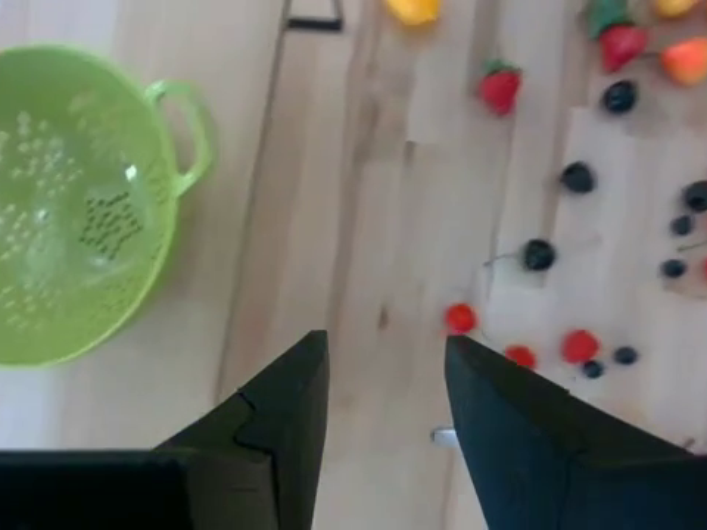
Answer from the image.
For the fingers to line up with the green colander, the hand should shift 7.7 inches to the left.
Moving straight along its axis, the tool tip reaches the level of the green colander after 6.8 inches.
